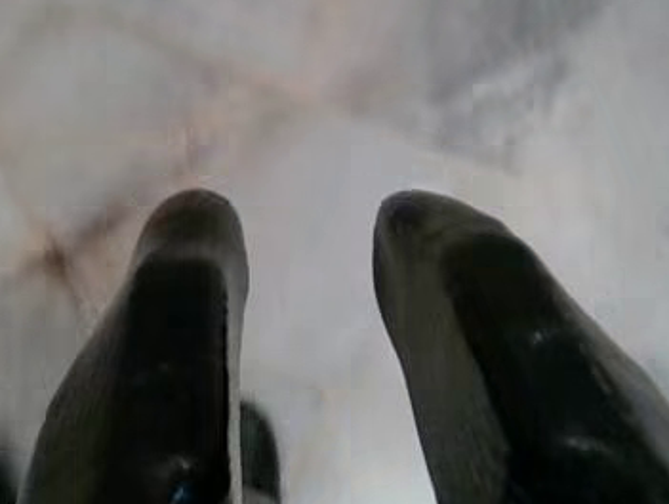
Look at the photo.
So how far is the point at (182, 176) from the point at (323, 98) in inches? Tell me briefly.
Answer: The distance is about 5.7 in.
So how far is the point at (662, 130) from the point at (586, 327) in inches? Tell me briefly.
Answer: The distance is about 27.2 in.
So how far is the point at (39, 115) from the point at (10, 180) in inches? Tell me briefly.
Answer: The distance is about 2.6 in.
Find the depth of the point at (10, 180). [inches] Tell me briefly.
Answer: Somewhere near 26.2 in.
closer one? the point at (498, 41) / the point at (586, 327)
Tell me briefly.
Answer: Should be the point at (586, 327).
what depth is the point at (323, 98) at
[inches] Tell me briefly.
Answer: That's 27.1 in.
